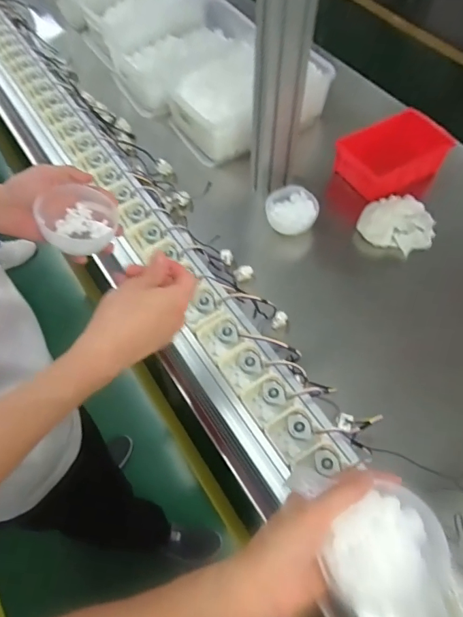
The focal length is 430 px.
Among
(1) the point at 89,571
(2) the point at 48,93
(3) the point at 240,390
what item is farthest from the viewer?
(2) the point at 48,93

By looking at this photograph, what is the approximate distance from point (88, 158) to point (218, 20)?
0.701 metres

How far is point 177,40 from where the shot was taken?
115.1cm

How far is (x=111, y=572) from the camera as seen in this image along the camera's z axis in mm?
755

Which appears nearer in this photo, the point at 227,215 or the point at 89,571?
the point at 89,571

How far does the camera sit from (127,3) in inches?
48.54

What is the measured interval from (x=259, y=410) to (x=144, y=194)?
0.404 meters

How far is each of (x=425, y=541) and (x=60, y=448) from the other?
46.9 cm

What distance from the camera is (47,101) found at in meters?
0.831

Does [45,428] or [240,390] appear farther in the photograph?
[240,390]

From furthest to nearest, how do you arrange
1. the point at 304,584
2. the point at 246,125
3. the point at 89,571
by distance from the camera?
1. the point at 246,125
2. the point at 89,571
3. the point at 304,584

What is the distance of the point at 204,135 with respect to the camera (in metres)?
0.930

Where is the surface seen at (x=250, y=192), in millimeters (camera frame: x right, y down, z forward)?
(40, -248, 959)

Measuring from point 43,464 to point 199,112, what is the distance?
2.469ft

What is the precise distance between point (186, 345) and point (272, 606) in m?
0.332

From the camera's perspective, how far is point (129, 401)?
4.405 ft

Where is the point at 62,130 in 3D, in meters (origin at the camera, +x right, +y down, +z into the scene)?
(-0.307, -0.320, 0.797)

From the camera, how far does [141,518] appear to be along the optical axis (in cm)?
82.3

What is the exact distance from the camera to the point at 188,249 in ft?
2.069

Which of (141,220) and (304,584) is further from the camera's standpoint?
(141,220)

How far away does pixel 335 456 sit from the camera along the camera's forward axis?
1.537 ft

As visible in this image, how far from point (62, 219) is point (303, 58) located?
1.598 ft

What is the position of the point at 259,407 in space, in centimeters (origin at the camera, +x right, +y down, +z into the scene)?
(3.2, 11.9, 49.9)
